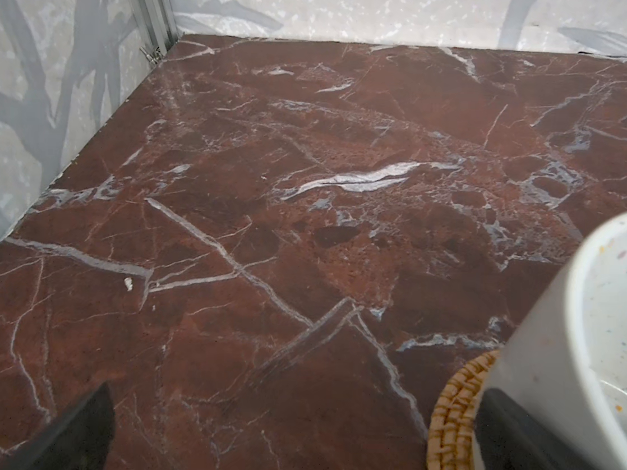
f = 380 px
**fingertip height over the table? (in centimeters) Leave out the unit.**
7.8

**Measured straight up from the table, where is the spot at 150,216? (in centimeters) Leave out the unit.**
0.0

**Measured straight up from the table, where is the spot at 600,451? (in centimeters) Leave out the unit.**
9.7

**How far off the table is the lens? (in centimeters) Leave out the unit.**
18.0

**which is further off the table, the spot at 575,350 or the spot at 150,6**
spot at 575,350

